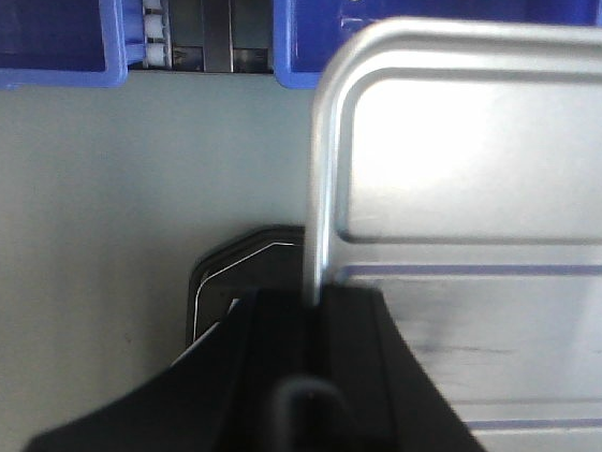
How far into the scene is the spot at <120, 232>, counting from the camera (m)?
0.954 m
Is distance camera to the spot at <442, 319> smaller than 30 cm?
Yes
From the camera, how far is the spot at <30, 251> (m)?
0.998 m
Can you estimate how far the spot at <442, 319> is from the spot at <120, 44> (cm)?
54.5 cm
